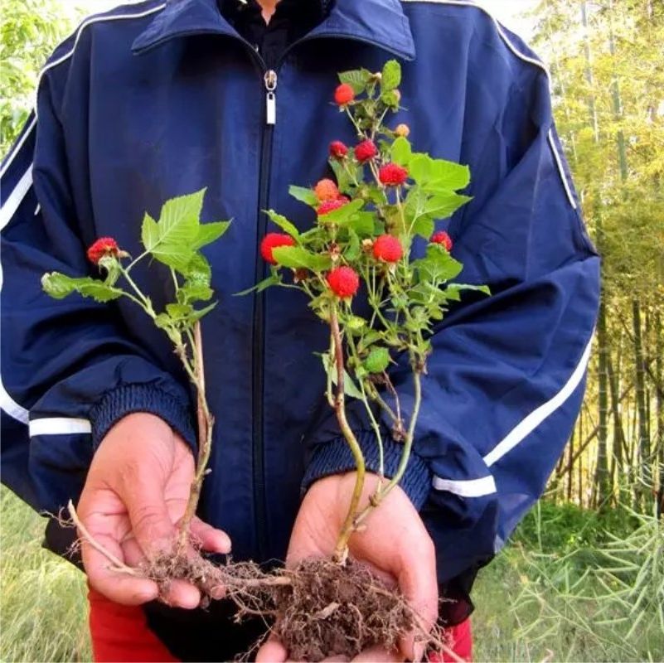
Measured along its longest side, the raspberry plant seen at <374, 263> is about 40.1 cm.
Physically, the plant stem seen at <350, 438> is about 20.2 cm in length.
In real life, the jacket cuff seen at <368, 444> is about 9.7 cm long.
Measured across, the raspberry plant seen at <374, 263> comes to 17.6 cm.
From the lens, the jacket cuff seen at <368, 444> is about 104.1 cm away.
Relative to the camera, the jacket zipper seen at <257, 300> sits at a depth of 112.4 cm.
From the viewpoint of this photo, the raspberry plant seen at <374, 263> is 99.4 cm away.
